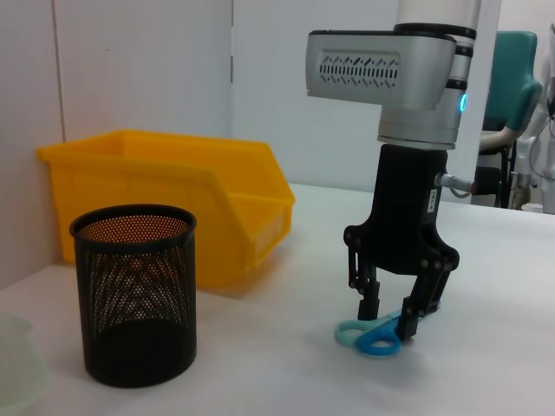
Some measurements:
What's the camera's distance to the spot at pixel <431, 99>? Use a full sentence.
From the viewpoint of this photo, the spot at pixel <431, 99> is 31.8 centimetres away.
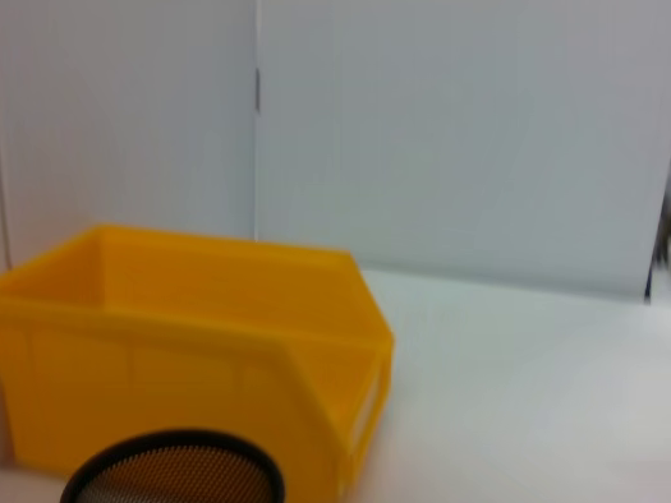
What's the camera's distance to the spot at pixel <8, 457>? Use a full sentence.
From the viewpoint of this photo, the spot at pixel <8, 457> is 47.1 centimetres away.
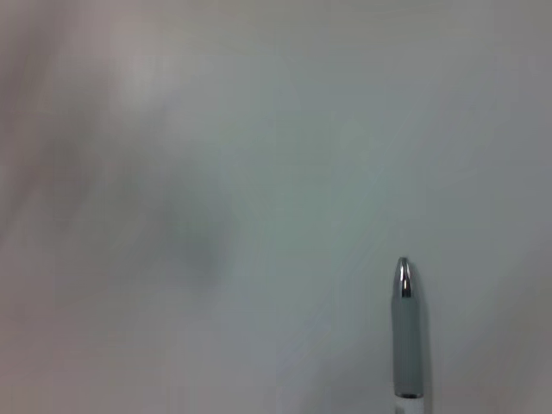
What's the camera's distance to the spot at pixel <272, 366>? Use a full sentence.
From the viewpoint of this photo, the spot at pixel <272, 366> is 24.3 centimetres away.
